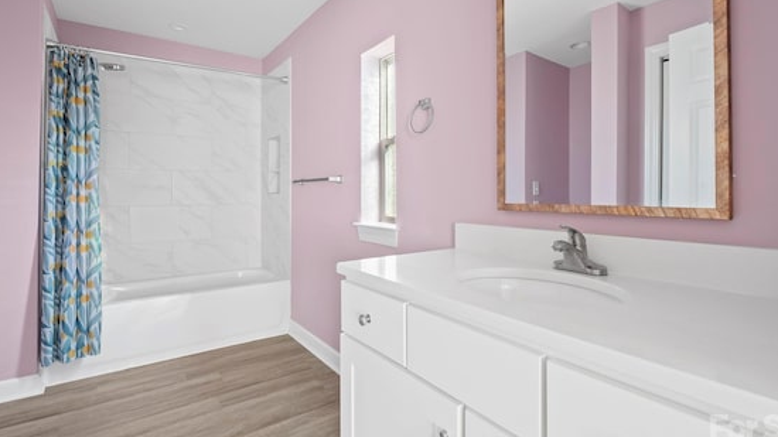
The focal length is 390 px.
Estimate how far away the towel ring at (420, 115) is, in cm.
176.2
